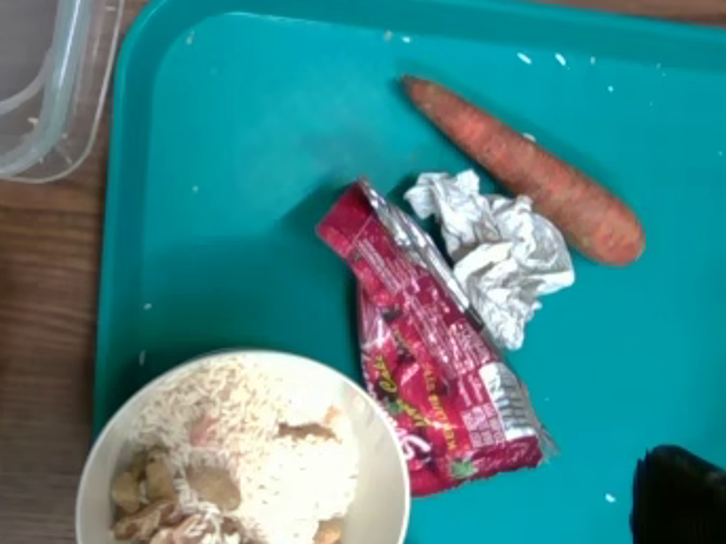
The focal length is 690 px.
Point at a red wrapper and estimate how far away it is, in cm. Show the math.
Position in the image: (442, 382)
Edge pixels: (363, 364), (472, 312)
Span in the image = sqrt((472 - 363)^2 + (364 - 312)^2) = 121 px
True span: about 5.0 cm
Distance = focal length * true span / span in the image = 690 * 5.0 / 121 = 28.5 cm
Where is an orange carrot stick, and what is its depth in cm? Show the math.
Position in the image: (591, 216)
Edge pixels: (413, 76), (638, 256)
Span in the image = sqrt((638 - 413)^2 + (256 - 76)^2) = 288 px
True span: about 12.1 cm
Distance = focal length * true span / span in the image = 690 * 12.1 / 288 = 29.0 cm
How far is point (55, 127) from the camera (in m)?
0.17
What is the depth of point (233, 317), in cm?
28.4
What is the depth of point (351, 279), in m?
0.29
